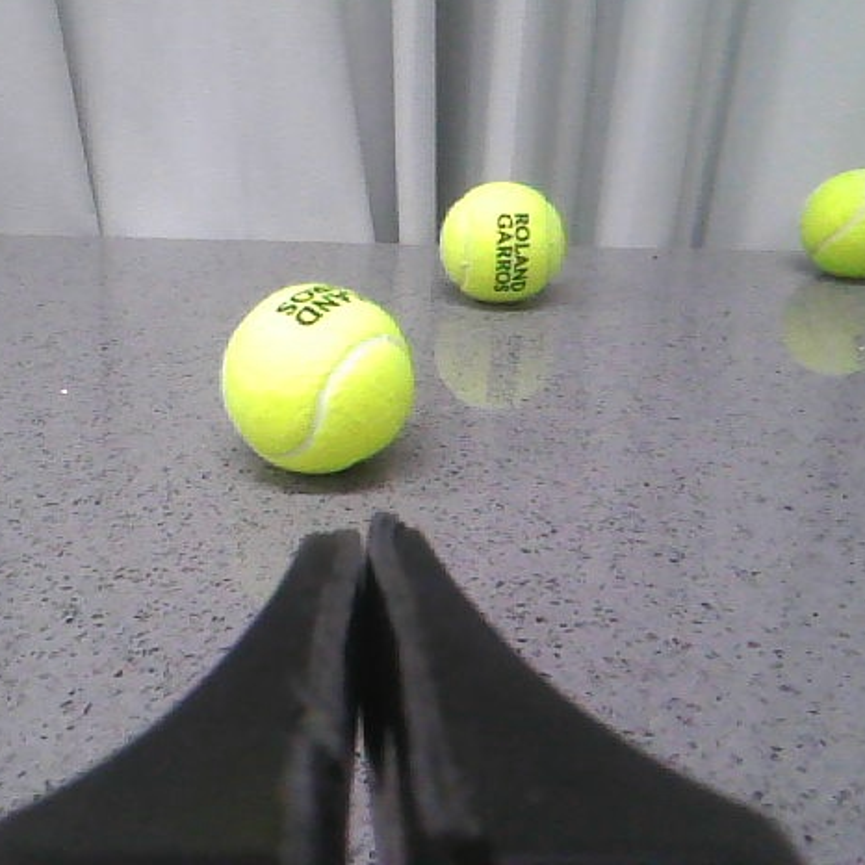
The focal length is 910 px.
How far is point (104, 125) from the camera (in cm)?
64.7
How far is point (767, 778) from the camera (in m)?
0.205
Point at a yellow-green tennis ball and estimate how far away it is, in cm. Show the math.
Pixel: (502, 242)
Opposite edges: (440, 242), (565, 242)
Span in pixels = 565 − 440 = 125 px
Real span ≈ 6.9 cm
Depth = focal length × real span ÷ span in pixels = 910 × 6.9 ÷ 125 = 50.2 cm
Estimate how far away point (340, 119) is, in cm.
63.2
